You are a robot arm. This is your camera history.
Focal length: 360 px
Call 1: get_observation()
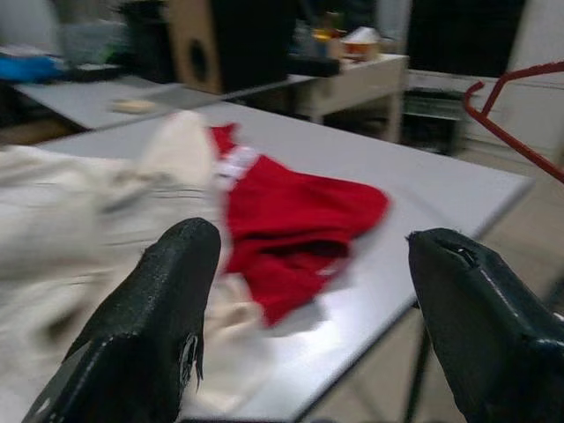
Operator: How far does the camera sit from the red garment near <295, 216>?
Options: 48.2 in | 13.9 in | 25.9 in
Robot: 13.9 in
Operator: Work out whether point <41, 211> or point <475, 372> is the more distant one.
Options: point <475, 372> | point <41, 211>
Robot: point <41, 211>
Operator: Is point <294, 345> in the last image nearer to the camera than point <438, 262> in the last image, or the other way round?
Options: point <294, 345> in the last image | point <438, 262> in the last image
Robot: point <438, 262> in the last image
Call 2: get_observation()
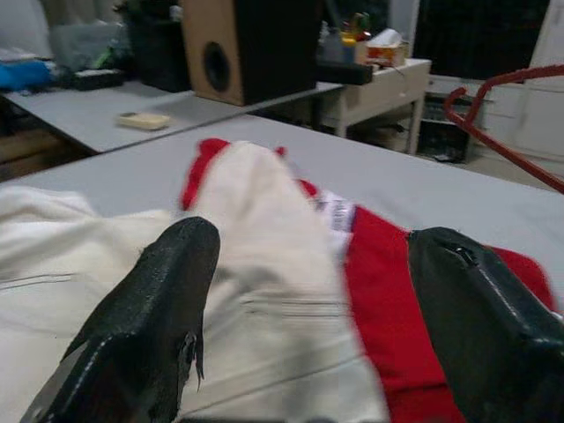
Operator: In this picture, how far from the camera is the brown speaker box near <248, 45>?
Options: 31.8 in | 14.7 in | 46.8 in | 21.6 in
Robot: 31.8 in
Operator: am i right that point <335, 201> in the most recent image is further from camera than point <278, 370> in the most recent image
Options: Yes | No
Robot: Yes
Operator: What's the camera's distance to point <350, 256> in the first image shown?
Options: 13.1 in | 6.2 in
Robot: 13.1 in
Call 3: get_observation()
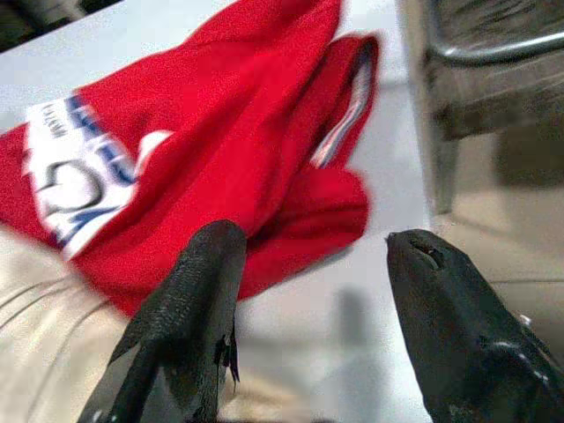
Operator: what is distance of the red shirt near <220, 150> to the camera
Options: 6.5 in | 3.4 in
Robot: 6.5 in
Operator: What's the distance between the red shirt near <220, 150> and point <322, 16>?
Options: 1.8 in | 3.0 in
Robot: 3.0 in
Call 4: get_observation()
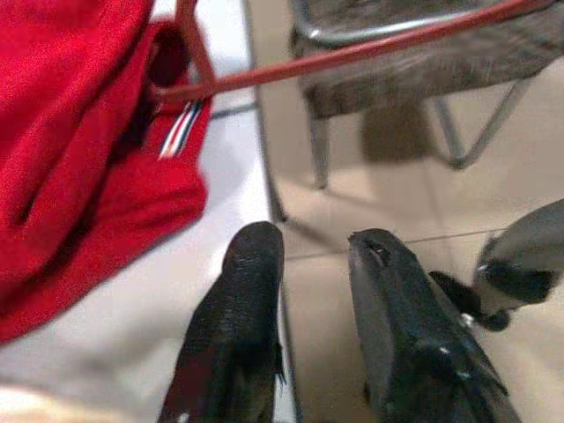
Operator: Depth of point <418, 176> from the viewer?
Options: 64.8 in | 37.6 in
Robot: 37.6 in
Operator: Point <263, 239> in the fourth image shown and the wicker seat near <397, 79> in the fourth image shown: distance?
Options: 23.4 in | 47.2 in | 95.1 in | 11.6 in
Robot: 23.4 in
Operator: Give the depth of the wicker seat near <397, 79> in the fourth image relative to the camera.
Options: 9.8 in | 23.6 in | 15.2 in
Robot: 23.6 in
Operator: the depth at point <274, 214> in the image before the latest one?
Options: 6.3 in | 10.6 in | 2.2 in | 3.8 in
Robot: 6.3 in
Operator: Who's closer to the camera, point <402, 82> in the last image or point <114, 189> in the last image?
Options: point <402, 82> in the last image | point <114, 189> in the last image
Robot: point <114, 189> in the last image
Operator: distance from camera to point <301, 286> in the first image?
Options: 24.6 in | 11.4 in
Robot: 11.4 in
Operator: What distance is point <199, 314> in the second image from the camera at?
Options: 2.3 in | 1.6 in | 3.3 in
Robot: 3.3 in
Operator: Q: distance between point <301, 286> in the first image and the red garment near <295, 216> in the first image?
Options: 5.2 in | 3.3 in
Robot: 3.3 in
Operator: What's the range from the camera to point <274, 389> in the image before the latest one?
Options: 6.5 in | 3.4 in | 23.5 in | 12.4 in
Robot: 6.5 in
